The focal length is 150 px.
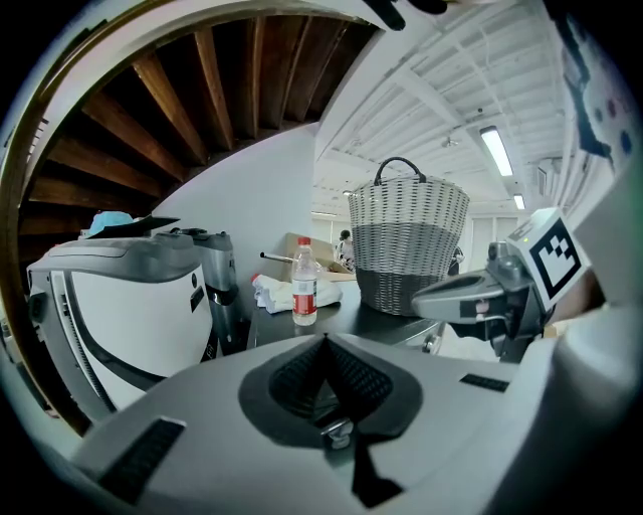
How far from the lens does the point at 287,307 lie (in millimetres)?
455

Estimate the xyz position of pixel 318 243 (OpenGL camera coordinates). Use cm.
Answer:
(-3.9, 16.0, -171.5)

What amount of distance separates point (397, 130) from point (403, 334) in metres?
2.357

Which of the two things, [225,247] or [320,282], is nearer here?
[320,282]

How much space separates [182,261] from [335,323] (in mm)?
509

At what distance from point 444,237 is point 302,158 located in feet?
5.552

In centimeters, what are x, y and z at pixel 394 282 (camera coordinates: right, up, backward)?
(21.9, -7.4, -43.4)

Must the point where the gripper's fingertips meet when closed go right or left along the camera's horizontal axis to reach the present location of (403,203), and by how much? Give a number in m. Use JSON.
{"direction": "right", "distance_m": 0.215}

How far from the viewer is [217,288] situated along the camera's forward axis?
3.014ft

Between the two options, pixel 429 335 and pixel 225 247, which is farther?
pixel 225 247

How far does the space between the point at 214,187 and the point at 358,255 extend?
60.73 inches

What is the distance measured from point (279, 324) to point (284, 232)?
1.351 meters

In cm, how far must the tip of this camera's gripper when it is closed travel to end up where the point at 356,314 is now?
37.8

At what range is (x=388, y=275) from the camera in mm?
442

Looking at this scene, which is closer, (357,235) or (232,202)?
(357,235)

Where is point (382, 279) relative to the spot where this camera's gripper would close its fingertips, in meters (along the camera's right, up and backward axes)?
(0.180, -0.013, -0.346)

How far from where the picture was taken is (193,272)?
44.9 cm

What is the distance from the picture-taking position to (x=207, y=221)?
1.262 metres

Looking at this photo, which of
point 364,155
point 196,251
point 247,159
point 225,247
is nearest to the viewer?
point 196,251

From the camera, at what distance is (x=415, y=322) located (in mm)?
388

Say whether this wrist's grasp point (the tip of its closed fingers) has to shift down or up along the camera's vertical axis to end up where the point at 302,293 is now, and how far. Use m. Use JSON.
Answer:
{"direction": "down", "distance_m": 0.032}

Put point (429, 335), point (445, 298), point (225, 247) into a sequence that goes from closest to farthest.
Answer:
point (445, 298) < point (429, 335) < point (225, 247)

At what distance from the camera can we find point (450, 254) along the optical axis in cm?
42.2

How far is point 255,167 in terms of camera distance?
135.4 cm

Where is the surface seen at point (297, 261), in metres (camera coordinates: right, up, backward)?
(-0.060, -0.007, -0.364)

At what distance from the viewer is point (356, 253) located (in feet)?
1.836

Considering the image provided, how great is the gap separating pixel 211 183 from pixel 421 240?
68.71 inches
